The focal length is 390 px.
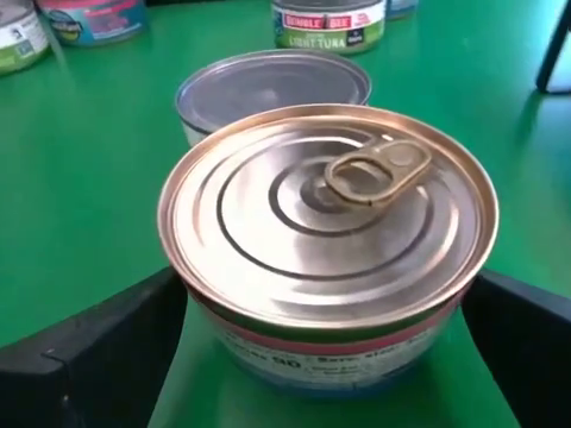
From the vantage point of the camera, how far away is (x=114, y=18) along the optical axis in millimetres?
319

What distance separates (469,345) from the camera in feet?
0.37

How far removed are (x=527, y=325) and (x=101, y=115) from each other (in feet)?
0.78

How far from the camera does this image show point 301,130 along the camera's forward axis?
0.11 meters

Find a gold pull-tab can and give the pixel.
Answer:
[327, 226]

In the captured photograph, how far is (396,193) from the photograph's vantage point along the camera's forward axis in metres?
0.09

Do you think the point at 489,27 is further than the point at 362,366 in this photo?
Yes

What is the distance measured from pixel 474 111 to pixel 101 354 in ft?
0.70

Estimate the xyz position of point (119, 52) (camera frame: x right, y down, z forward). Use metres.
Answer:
(-0.136, -0.132, 0.313)

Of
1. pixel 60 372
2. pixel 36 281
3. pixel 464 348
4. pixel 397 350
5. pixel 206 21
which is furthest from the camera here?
pixel 206 21

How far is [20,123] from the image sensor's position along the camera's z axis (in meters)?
0.23

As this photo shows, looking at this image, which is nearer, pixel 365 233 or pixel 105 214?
pixel 365 233

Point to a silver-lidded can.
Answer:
(274, 87)

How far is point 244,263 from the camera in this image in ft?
0.28

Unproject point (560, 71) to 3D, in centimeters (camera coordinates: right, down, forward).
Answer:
(16.8, -8.7, 23.2)

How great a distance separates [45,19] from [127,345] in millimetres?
371

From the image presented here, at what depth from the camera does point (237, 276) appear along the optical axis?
0.08 meters

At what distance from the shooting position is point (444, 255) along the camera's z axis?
8.3 cm

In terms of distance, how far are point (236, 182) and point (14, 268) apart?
10.4 cm
